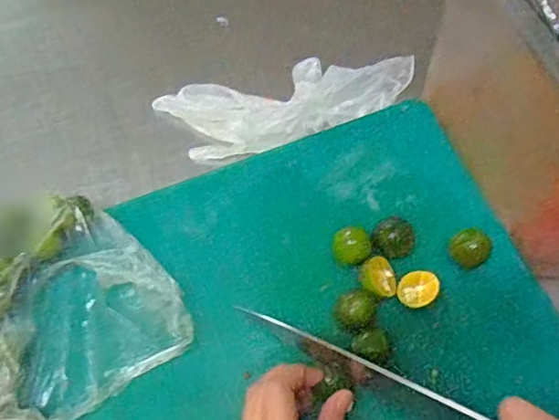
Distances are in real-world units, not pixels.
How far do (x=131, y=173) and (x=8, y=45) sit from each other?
181 millimetres

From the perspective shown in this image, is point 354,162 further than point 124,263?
Yes

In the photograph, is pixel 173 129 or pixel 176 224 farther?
pixel 173 129

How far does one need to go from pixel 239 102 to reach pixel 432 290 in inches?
8.60

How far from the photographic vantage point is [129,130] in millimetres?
475

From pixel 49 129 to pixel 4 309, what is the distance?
17.6 centimetres

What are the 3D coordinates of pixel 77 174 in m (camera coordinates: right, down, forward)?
(-0.162, -0.028, 0.447)

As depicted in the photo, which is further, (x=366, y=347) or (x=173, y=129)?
(x=173, y=129)

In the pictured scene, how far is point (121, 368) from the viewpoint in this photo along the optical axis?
14.39 inches

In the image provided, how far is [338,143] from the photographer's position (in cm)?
43.7

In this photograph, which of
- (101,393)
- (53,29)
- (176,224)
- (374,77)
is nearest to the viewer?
(101,393)

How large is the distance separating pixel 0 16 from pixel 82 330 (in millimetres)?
323

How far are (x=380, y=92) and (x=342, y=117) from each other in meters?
0.04

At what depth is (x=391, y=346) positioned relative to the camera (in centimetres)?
36.1

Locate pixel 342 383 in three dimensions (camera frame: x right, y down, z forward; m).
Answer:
(0.040, 0.109, 0.351)

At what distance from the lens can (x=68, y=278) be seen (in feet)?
1.25

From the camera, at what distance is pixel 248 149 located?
0.45 metres

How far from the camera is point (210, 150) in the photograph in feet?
1.49

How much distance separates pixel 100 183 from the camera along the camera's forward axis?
444 mm

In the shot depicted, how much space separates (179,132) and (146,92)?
0.182ft

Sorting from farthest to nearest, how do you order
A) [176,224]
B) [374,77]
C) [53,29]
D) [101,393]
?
1. [53,29]
2. [374,77]
3. [176,224]
4. [101,393]

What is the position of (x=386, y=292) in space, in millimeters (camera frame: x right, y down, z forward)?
(72, 55, 375)

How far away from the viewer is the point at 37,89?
0.49 m
